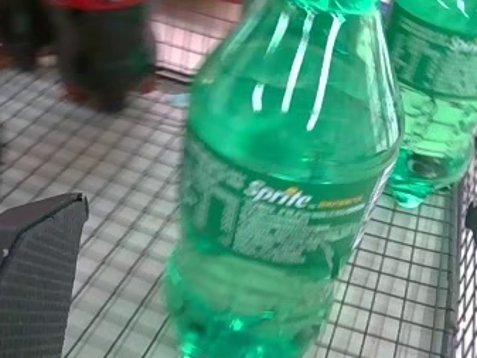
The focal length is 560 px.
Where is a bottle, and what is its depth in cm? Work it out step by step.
Position in the image: (292, 145)
Edge pixels: (188, 114), (398, 142)
Size in the image = sqrt((398 - 188)^2 + (142 - 114)^2) = 212 px
Actual size: about 5.9 cm
Distance from the camera = focal length * actual size / size in the image = 560 * 5.9 / 212 = 15.6 cm
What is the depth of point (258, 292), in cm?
18.2
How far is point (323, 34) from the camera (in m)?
0.137
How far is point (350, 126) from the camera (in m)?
0.145
